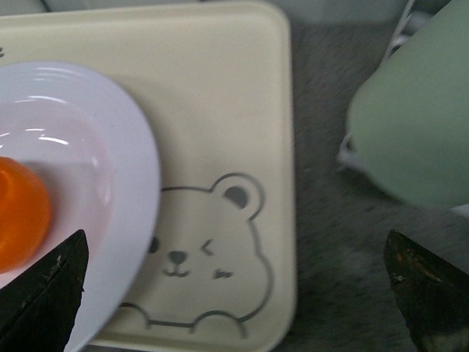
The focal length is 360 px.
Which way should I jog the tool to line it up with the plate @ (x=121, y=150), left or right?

The plate @ (x=121, y=150)? left.

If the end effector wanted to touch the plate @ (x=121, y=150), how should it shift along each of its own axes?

Shift 58 millimeters to the left, 43 millimeters down and 129 millimeters forward.

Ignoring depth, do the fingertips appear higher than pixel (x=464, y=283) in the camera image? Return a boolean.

True.

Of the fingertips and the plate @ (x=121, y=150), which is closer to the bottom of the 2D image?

The fingertips are closer to the bottom edge than the plate @ (x=121, y=150).

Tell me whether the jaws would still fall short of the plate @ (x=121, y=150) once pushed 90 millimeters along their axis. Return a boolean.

True

